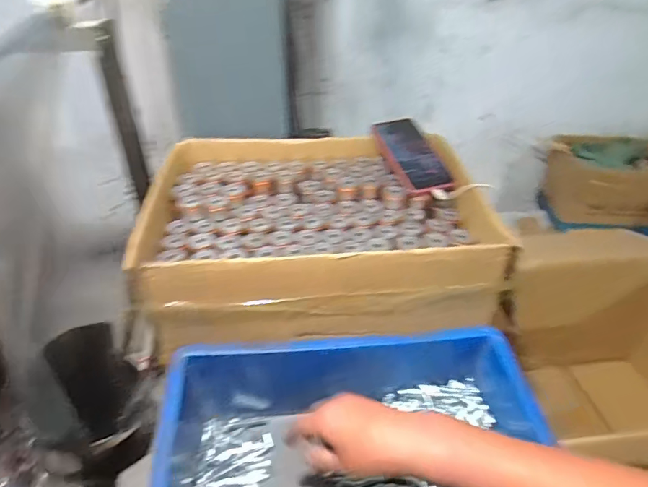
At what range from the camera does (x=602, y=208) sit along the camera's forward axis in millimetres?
1335

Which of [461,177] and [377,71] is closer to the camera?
[461,177]

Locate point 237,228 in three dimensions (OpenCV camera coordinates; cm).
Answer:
(-12.3, -2.1, 64.1)

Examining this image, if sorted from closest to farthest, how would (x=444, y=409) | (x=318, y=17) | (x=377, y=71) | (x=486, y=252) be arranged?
(x=486, y=252) → (x=444, y=409) → (x=318, y=17) → (x=377, y=71)

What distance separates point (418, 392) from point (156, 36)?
0.62 meters

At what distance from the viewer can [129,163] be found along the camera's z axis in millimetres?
714

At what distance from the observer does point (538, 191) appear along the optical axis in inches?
57.73

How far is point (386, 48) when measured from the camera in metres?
1.22

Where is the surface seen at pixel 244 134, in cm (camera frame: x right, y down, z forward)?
(-13.3, -18.3, 76.6)

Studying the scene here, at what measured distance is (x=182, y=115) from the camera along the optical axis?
72.3cm

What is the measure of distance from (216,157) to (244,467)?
0.46 m

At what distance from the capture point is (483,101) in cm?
131.8

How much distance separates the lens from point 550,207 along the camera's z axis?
4.590 ft

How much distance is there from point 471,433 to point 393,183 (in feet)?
1.37

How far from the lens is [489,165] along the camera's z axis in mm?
1408

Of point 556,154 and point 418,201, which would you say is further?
point 556,154

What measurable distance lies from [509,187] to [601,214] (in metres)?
0.27

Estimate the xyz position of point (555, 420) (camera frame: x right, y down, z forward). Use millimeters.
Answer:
(466, 355, 915)

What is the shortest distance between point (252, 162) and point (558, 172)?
107.0cm

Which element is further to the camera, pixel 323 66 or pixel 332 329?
pixel 323 66

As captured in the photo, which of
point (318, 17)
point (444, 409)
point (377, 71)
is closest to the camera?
point (444, 409)

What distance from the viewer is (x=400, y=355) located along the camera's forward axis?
0.65 metres

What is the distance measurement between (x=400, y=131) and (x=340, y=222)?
20.2cm
